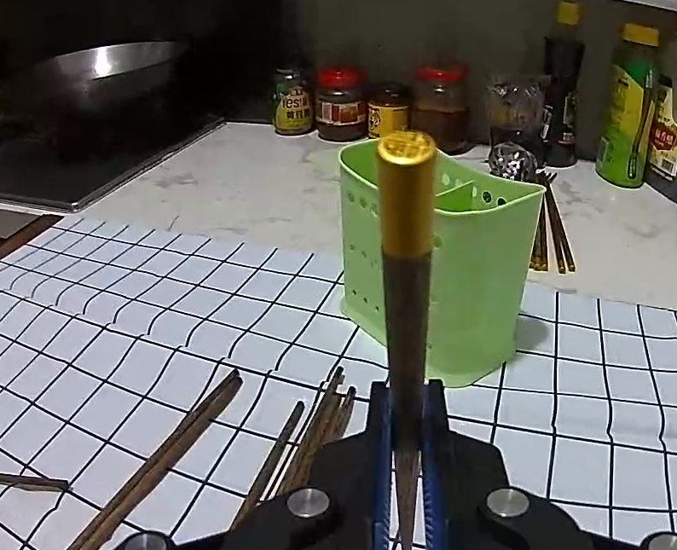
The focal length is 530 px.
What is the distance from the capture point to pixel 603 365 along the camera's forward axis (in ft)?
1.20

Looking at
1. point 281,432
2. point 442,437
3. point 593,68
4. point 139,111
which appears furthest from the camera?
point 139,111

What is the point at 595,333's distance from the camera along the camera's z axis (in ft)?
1.32

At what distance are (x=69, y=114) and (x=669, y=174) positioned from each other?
3.009 ft

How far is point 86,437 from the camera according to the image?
1.045 feet

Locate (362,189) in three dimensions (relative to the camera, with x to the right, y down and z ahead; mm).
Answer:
(16, -58, 357)

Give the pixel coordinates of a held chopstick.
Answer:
(405, 285)

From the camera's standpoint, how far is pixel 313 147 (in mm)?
821

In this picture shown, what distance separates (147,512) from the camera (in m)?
0.27

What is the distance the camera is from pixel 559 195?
64.9cm

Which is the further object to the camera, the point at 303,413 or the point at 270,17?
the point at 270,17

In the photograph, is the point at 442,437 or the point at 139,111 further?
the point at 139,111

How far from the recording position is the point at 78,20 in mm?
929

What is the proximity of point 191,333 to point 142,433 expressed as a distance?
0.10 meters

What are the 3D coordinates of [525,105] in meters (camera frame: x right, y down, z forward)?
(0.270, -0.251, 0.707)

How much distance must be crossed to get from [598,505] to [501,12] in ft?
2.31

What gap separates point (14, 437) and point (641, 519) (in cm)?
41.3

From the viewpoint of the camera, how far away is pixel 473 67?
0.76m
